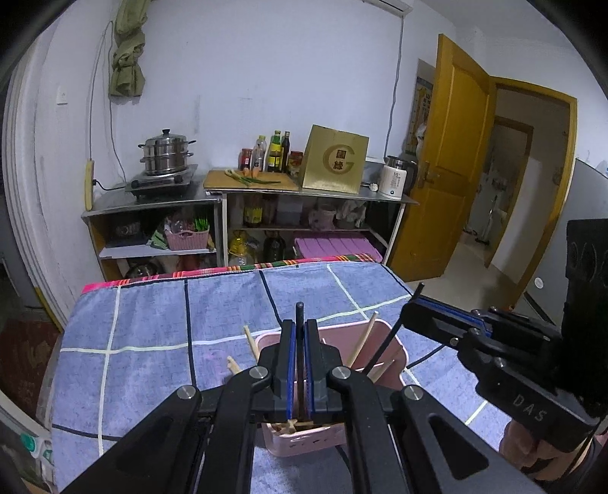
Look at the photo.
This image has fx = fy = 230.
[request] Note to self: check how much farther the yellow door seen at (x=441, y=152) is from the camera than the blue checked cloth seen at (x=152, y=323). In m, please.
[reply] 0.854 metres
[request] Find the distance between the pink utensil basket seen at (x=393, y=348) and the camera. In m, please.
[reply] 0.229 metres
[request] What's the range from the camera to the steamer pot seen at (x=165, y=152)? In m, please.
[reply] 0.876 metres
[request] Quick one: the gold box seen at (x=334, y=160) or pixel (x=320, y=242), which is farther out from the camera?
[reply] pixel (x=320, y=242)
